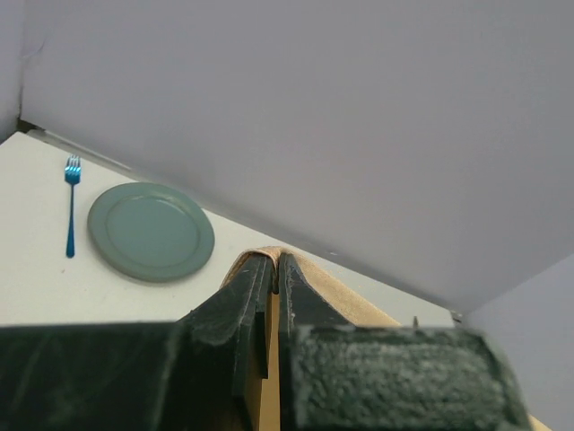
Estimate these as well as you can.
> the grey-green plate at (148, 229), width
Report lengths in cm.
roughly 21.6 cm
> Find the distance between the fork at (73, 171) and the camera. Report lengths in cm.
I'd say 63.1 cm.
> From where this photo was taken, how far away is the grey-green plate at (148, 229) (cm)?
The camera is 63.3 cm from the grey-green plate at (148, 229).
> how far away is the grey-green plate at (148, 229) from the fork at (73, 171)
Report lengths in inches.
Somewhere around 6.8 in.
